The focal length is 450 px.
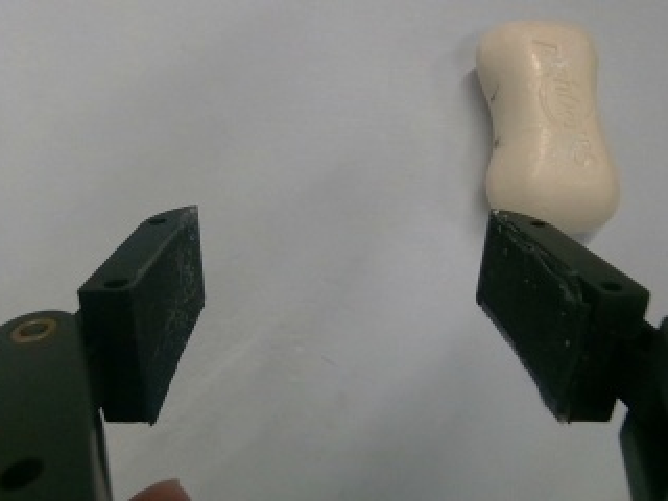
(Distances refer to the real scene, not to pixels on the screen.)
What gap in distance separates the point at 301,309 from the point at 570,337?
4.44 inches

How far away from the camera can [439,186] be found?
7.85 inches

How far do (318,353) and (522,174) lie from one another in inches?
4.06

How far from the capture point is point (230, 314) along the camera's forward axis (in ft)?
0.570

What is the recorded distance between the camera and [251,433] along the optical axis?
0.534 ft

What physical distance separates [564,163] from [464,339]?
76mm

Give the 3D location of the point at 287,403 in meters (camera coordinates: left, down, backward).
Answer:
(0.018, 0.057, -0.167)

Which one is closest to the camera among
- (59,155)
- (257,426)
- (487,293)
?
(487,293)

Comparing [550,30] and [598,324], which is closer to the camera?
[598,324]

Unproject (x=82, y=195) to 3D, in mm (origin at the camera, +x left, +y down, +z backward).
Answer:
(104, -23, -180)

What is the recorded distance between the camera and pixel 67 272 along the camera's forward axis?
0.171m

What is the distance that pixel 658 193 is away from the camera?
211mm

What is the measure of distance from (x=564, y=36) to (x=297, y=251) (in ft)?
0.466

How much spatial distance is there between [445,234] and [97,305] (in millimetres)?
150

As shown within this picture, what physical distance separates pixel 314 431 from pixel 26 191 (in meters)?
0.150

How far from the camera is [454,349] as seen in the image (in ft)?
0.591

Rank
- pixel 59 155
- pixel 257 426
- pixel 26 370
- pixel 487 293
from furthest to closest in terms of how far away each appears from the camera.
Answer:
1. pixel 59 155
2. pixel 257 426
3. pixel 487 293
4. pixel 26 370

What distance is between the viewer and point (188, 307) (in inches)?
3.89

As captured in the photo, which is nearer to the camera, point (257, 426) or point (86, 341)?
point (86, 341)

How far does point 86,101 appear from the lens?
0.192m

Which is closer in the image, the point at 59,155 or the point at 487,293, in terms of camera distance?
the point at 487,293

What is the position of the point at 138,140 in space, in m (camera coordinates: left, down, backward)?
(0.084, -0.047, -0.189)

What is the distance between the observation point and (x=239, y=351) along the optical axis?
0.170 meters
